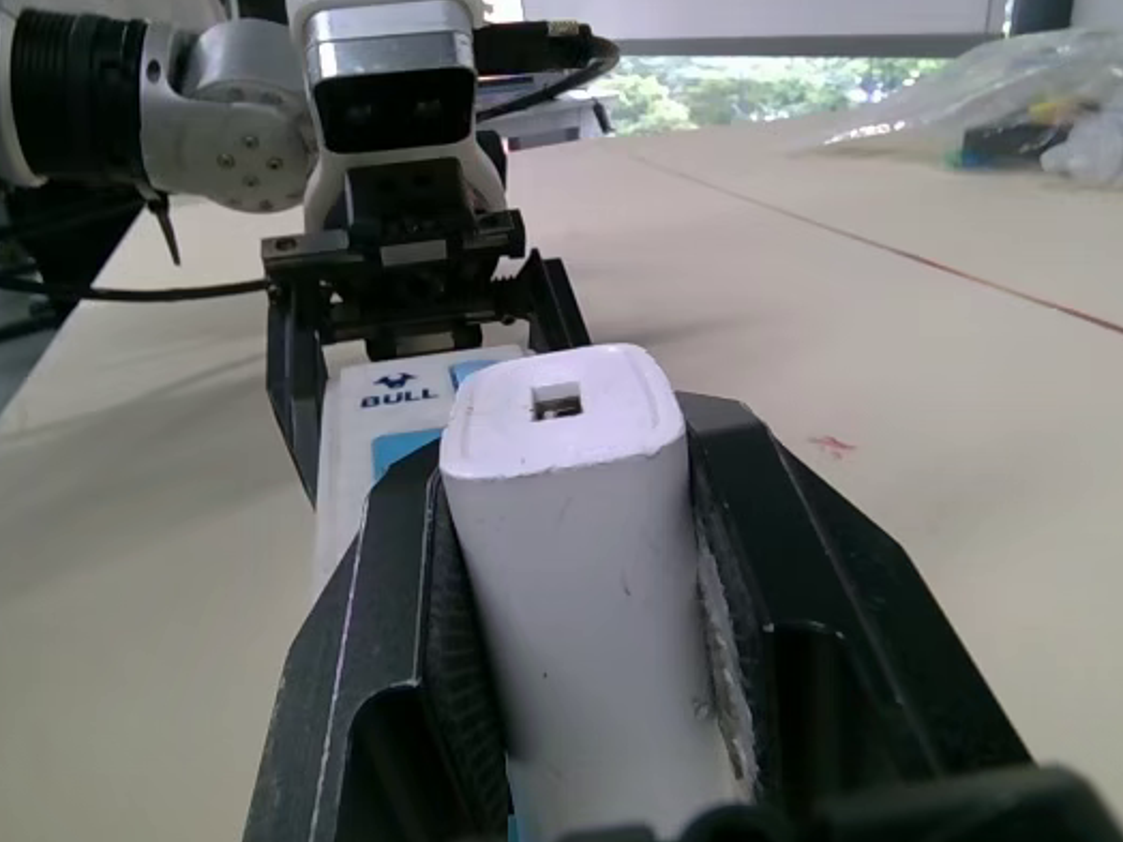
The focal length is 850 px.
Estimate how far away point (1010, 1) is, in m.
0.778
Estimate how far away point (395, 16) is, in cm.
19.6
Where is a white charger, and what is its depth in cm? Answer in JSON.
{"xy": [581, 581], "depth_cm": 7.3}
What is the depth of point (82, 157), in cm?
28.2
